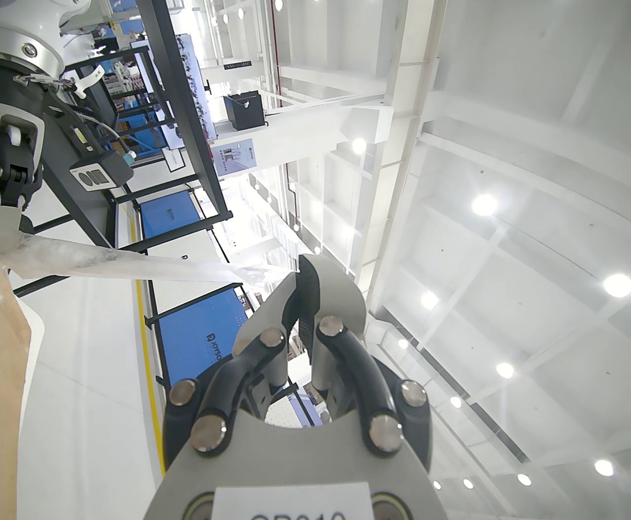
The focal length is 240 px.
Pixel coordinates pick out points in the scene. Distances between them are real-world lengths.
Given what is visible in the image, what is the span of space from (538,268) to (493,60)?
2.128m

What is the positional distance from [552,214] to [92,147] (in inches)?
128.64

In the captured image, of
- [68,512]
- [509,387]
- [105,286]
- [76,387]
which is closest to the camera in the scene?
[68,512]

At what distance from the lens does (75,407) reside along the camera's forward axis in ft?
3.993

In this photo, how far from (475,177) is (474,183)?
0.081 metres

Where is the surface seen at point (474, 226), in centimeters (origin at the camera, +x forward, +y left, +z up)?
(283.6, -208.6, 47.9)

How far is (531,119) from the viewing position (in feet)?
6.381

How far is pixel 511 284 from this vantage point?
2.674 m

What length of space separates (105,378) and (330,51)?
4589mm

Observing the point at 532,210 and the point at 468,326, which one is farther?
the point at 468,326

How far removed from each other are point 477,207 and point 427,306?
1824 mm

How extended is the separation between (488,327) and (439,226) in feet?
4.898

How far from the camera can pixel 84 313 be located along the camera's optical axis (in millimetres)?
1637

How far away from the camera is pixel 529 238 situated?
7.757ft

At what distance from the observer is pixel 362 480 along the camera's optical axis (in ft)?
0.170

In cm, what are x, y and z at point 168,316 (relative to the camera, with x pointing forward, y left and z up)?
(254.1, 146.7, -54.4)

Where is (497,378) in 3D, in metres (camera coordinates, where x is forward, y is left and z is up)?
(3.242, -2.725, -1.587)

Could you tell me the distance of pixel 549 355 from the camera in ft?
8.322

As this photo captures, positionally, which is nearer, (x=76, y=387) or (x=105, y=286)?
(x=76, y=387)

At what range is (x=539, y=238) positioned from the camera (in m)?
2.295

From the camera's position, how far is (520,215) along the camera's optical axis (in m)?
2.374

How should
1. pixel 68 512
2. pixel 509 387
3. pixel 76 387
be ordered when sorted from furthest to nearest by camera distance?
1. pixel 509 387
2. pixel 76 387
3. pixel 68 512
